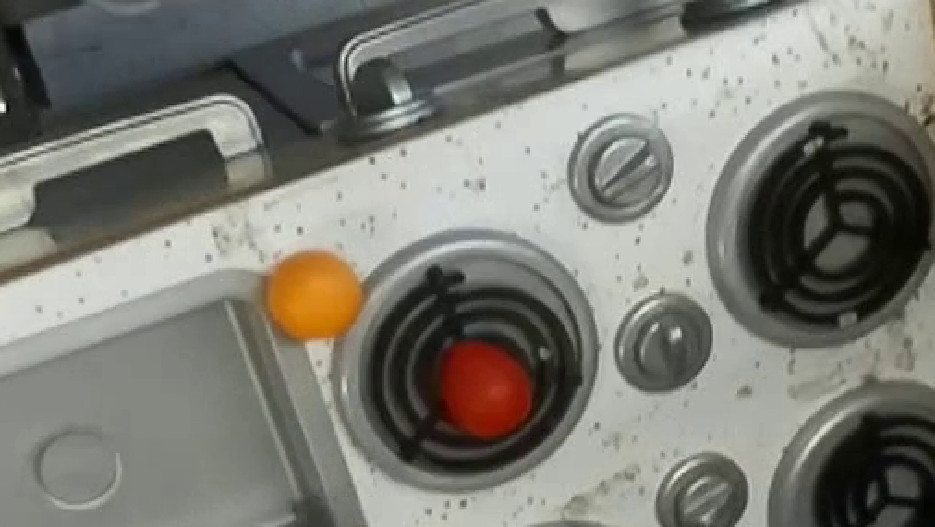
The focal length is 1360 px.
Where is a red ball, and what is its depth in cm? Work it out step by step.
Location: (486, 379)
Endpoints: (485, 343), (485, 441)
Size in the image = 441 - 343 = 98 px
Physical size ≈ 4.6 cm
Depth = focal length * physical size / size in the image = 1360 * 4.6 / 98 = 63.8 cm
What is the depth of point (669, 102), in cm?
64.8
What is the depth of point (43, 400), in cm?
67.5
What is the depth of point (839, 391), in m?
0.726
